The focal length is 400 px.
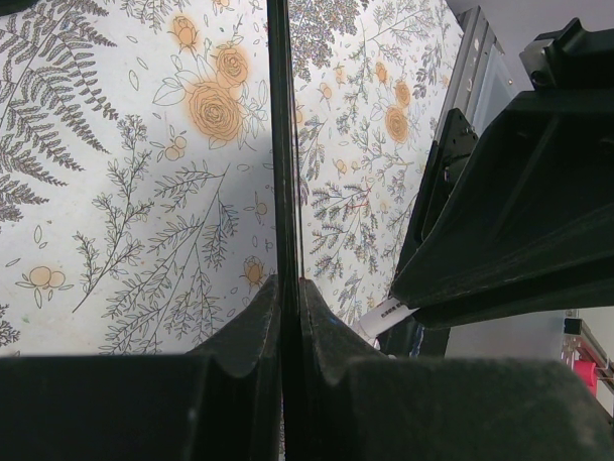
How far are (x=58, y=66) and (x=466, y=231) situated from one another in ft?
0.744

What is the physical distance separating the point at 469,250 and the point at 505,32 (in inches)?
24.08

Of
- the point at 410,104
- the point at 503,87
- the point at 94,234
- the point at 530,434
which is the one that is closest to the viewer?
the point at 530,434

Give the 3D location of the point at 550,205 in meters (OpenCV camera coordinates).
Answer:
(0.075, -0.008, 0.123)

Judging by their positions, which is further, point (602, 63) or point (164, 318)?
point (164, 318)

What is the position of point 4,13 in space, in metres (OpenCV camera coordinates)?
(-0.156, -0.112, 0.199)

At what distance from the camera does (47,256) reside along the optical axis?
0.203 metres

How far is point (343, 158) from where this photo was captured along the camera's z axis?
1.195ft

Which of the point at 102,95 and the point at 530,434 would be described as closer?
the point at 530,434

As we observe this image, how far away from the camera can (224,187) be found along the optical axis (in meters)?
0.279

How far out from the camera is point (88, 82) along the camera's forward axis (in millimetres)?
224

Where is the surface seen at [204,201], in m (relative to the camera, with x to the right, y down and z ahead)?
(-0.070, -0.020, 0.267)

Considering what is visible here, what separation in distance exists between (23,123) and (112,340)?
0.126 m

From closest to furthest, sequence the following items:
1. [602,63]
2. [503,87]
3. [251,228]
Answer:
[602,63], [251,228], [503,87]

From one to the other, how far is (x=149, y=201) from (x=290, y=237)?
0.538 ft

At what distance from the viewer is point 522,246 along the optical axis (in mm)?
121

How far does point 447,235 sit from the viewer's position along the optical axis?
14.3 centimetres

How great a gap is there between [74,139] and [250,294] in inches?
5.85

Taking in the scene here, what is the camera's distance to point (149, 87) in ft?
0.816

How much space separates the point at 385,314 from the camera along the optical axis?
153 mm

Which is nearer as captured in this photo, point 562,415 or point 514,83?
point 562,415

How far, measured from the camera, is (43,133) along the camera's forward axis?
207 mm

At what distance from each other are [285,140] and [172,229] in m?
0.164
